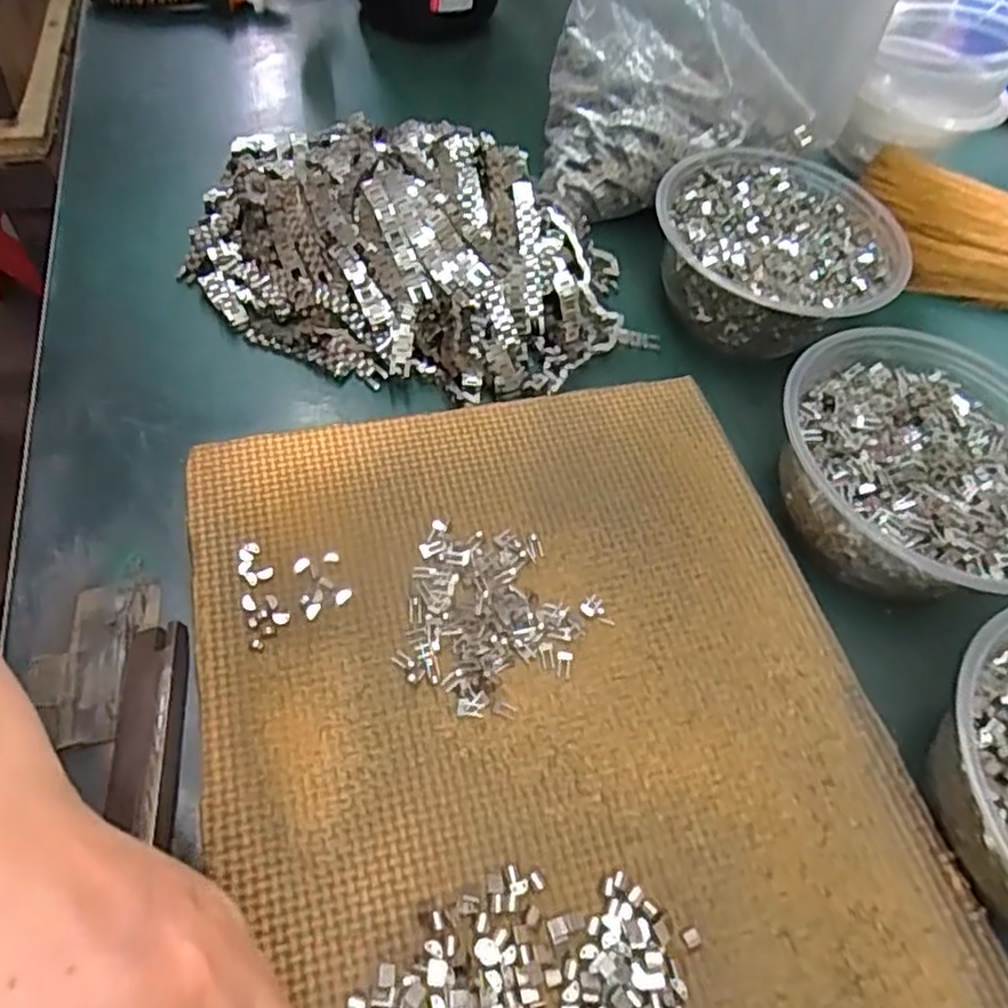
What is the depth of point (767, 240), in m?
0.414
